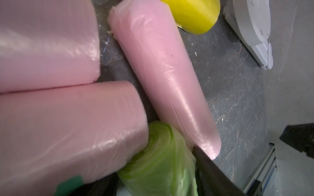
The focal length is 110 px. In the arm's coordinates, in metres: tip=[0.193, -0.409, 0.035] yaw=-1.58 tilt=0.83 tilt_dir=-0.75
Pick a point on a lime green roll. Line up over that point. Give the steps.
Lime green roll: pixel (163, 162)
Spot straight below the gripper: (156, 155)
Offset right in the image ≈ -0.016 m (as if seen from straight overhead; perspective puts the point's pixel right of the landing spot)
Offset up in the image ≈ 0.009 m (as if seen from straight overhead; perspective puts the point's pixel below the landing spot)
Image right, in the arm's axes = (cos(yaw), sin(yaw)) = (cos(-1.58), sin(-1.58)) = (-0.009, -1.000)
Image up, in the arm's axes = (-sin(yaw), cos(yaw)) = (1.000, -0.009)
Move = offset right × image right + offset up × image up = -0.016 × (-0.009, -1.000) + 0.009 × (1.000, -0.009) = (0.009, 0.016) m
Goal = tip + move = (0.193, -0.409) + (0.009, 0.016) = (0.202, -0.393) m
Distance to move = √(0.009² + 0.016²) = 0.018 m
Already lined up (within 0.02 m)? 0.018 < 0.02, so yes
